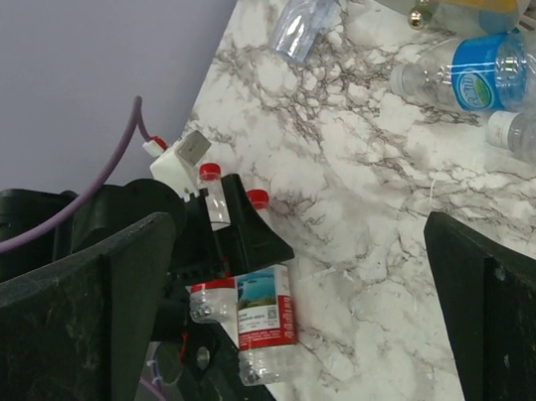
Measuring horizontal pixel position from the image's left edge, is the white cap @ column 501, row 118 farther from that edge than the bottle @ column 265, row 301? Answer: Yes
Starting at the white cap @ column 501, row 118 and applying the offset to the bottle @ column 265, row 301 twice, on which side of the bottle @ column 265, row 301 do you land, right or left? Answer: Left
